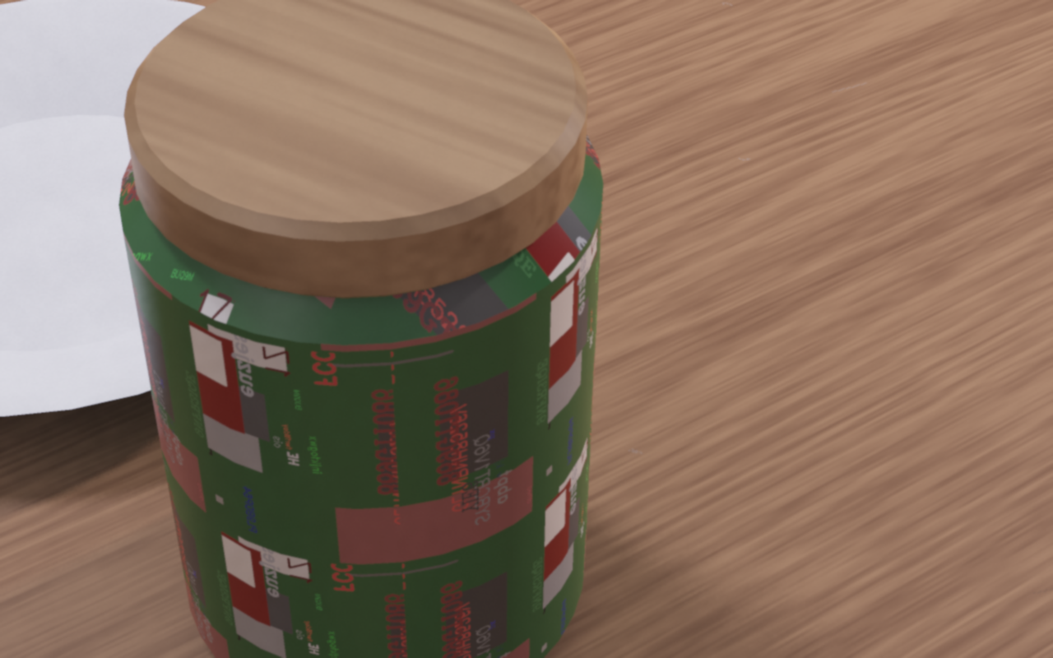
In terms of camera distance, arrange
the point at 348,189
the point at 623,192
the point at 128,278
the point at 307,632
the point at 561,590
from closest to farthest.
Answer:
the point at 348,189
the point at 307,632
the point at 561,590
the point at 128,278
the point at 623,192

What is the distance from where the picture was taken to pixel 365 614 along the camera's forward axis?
324 mm

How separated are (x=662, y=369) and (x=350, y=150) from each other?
0.161 m

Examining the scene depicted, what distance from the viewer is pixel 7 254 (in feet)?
1.478

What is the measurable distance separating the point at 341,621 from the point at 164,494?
86 millimetres

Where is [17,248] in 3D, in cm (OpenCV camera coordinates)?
(-12.6, -2.0, 45.2)

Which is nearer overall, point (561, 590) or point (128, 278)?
point (561, 590)

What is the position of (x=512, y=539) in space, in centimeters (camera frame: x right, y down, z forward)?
(-0.2, 3.8, 32.5)

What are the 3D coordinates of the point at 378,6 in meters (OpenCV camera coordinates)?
(-0.026, -0.055, 0.314)

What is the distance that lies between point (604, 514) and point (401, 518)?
95mm

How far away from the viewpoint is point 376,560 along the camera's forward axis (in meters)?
0.315

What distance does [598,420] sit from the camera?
416 mm

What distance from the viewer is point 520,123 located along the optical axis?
11.40 inches

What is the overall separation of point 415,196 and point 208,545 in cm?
9.0

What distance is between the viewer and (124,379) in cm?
40.0

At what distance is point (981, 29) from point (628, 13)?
10.4 cm

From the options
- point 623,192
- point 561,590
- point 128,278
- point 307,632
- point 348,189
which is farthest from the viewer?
point 623,192

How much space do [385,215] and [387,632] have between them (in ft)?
0.299

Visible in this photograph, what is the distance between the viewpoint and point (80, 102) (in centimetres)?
49.5

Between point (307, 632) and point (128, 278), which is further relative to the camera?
point (128, 278)

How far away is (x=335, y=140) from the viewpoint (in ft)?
0.937

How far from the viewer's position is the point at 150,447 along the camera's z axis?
408 mm

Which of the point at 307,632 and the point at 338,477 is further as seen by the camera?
the point at 307,632
